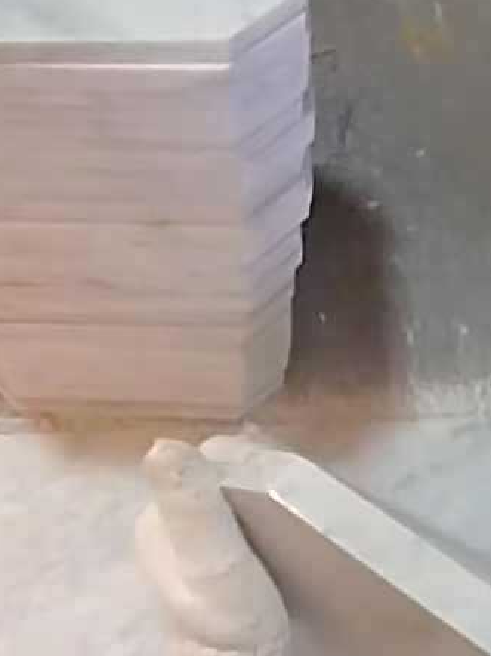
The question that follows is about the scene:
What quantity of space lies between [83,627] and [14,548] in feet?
0.206

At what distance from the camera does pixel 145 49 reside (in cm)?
32.7

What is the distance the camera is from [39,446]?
55.9cm

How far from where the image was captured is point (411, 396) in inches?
23.39

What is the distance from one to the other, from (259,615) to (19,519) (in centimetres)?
22.0

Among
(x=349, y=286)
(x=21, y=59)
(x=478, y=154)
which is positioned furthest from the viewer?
(x=478, y=154)

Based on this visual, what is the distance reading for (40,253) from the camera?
44.3 centimetres

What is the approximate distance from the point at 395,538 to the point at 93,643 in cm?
24.1

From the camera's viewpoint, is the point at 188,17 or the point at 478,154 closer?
the point at 188,17

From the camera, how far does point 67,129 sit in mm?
358

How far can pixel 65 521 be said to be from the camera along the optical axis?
529mm

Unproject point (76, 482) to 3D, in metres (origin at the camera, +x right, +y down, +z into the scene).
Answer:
(-0.101, 0.092, 0.541)

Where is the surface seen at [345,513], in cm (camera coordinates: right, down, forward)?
(3.5, 6.5, 32.6)

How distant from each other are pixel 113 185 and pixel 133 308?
10.5cm

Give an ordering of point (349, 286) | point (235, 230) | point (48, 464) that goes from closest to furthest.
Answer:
point (235, 230) < point (48, 464) < point (349, 286)

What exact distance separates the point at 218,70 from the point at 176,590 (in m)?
0.199

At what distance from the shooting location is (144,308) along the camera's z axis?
18.97 inches

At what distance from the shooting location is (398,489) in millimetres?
542

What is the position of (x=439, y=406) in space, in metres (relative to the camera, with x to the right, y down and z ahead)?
(0.123, 0.050, 0.591)

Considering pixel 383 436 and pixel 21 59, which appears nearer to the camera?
pixel 21 59

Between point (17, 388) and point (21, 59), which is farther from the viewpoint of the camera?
point (17, 388)

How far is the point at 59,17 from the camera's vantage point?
1.076 feet

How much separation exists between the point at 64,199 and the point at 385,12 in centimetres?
50.1
